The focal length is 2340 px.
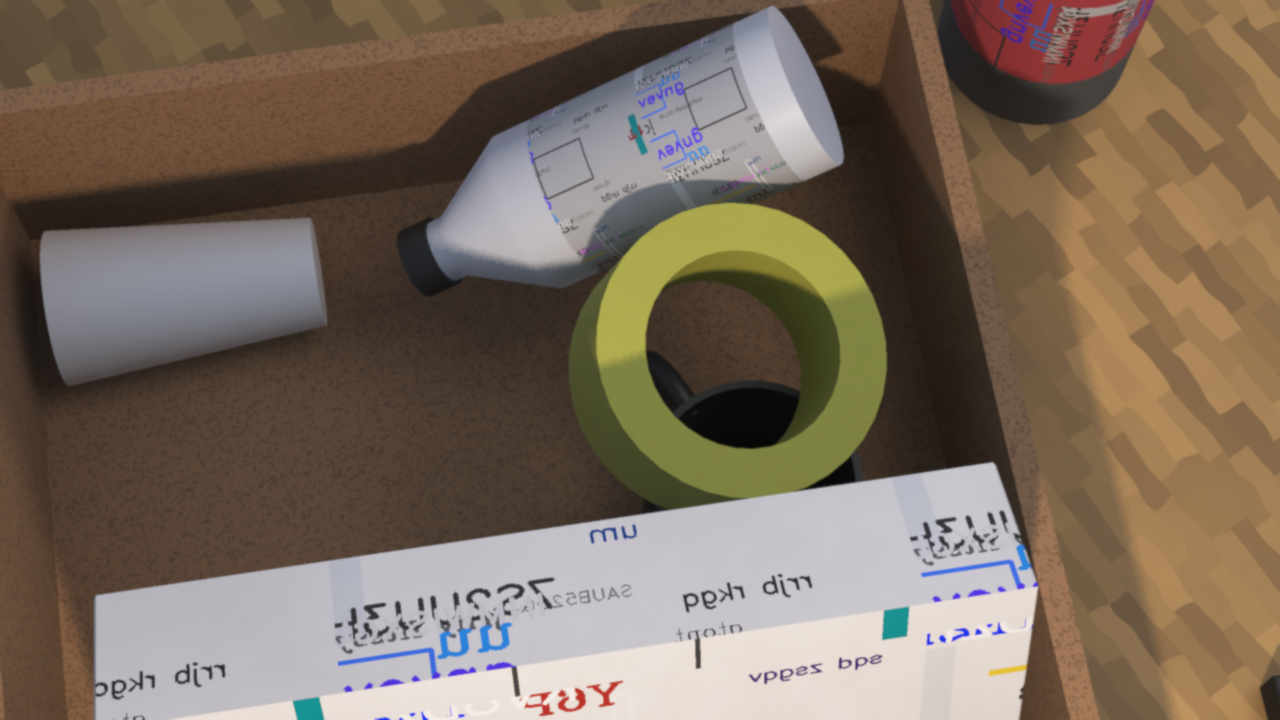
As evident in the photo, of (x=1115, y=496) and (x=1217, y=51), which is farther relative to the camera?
(x=1217, y=51)

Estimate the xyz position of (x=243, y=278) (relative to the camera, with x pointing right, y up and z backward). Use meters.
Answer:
(-0.164, 0.034, -0.969)

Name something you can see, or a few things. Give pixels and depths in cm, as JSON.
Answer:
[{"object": "cup", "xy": [175, 291], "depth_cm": 96.5}]

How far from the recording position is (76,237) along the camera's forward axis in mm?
974

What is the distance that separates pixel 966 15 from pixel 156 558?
42.0cm

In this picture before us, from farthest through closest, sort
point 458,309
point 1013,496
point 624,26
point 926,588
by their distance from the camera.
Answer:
1. point 458,309
2. point 624,26
3. point 1013,496
4. point 926,588

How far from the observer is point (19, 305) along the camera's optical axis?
3.237 feet

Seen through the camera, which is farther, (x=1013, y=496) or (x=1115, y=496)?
(x=1115, y=496)

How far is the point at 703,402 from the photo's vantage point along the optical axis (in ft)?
3.068

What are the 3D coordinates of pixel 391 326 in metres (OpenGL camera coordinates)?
(-0.109, 0.015, -1.024)

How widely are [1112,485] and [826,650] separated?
0.286 metres

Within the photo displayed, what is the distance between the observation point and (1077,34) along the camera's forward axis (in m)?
0.991

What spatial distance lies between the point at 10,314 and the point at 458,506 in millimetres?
201

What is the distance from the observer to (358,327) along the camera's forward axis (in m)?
1.024

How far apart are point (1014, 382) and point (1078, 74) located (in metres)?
0.194

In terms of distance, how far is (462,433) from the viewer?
100.7cm

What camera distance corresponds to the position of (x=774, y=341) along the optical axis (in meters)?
1.025

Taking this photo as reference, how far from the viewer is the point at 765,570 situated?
76.4 centimetres
